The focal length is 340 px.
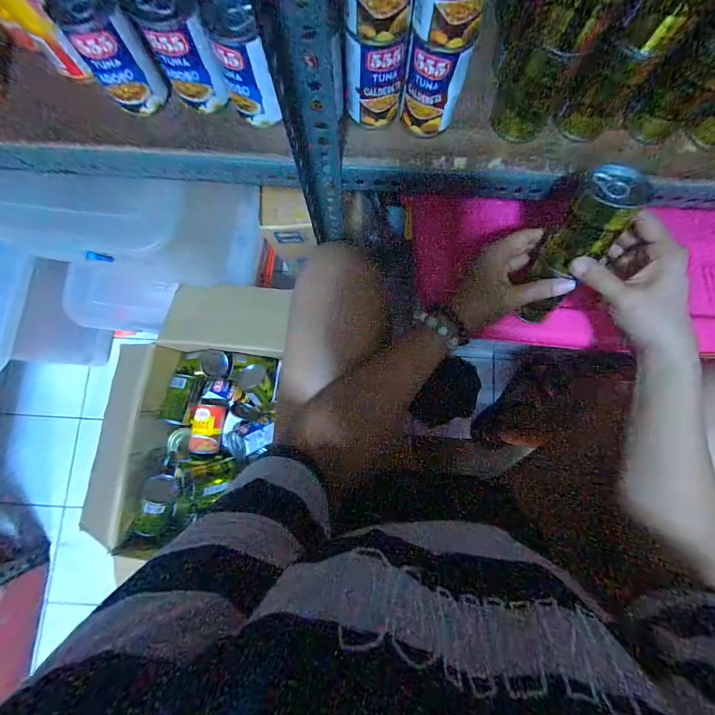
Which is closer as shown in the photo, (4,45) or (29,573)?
(4,45)

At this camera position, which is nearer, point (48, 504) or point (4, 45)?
point (4, 45)

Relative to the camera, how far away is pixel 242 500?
263mm

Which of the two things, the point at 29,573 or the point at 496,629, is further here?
the point at 29,573

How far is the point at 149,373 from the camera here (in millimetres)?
579

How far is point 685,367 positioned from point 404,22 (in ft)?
1.19

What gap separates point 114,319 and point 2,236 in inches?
7.58

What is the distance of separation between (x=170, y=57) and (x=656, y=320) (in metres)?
0.48

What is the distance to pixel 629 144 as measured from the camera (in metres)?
0.34

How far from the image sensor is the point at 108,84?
0.996ft

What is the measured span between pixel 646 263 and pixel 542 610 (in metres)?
0.29

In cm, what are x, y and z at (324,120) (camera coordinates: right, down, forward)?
(-3.3, -23.1, 32.0)

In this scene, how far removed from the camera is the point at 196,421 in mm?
611

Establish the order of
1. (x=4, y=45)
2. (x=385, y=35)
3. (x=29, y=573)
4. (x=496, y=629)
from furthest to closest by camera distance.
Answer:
(x=29, y=573) > (x=4, y=45) > (x=385, y=35) > (x=496, y=629)

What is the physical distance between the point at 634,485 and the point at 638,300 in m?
0.17

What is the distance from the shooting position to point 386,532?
0.887 ft

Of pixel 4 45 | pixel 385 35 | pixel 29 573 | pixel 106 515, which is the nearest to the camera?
pixel 385 35

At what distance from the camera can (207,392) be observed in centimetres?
64.0

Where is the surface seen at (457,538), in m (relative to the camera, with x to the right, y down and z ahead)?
(0.081, 0.146, 0.285)

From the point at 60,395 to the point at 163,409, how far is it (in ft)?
1.25

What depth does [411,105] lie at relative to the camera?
1.012 feet

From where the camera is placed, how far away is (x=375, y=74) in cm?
27.7

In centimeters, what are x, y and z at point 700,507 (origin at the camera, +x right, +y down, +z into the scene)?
(28.5, 12.2, 28.7)
